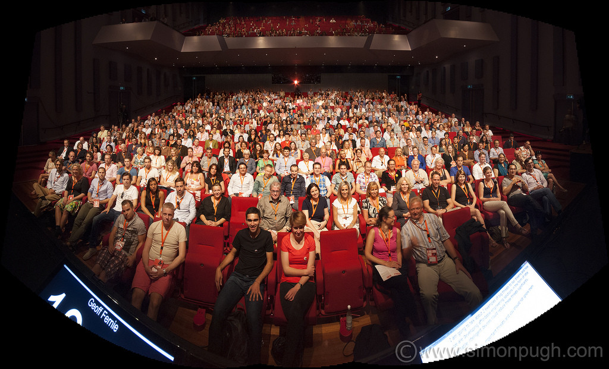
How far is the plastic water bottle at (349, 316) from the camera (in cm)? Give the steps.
Edges: (349, 304), (349, 330)
Real size: about 24.0 cm
Size in pixels = 330 - 304 = 26 px
Focal length: about 310 px
Distance = focal length * real size / size in pixels = 310 * 24.0 / 26 = 286.2 cm
